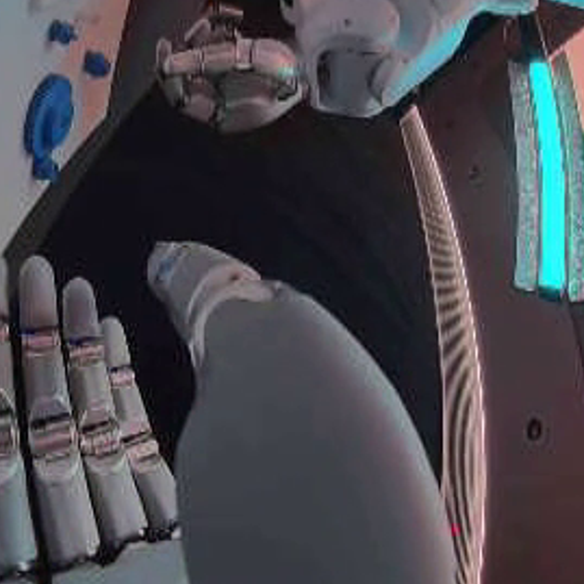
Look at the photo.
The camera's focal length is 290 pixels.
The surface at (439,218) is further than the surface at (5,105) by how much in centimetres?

198.2 centimeters.

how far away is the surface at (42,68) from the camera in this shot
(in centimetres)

Its depth is about 15.0 centimeters.

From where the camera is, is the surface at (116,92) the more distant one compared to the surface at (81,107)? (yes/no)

Yes.

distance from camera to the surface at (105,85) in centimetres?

The surface at (105,85) sits about 28.6 centimeters away.

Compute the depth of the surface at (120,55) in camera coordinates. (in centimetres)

29.2 centimeters, roughly.

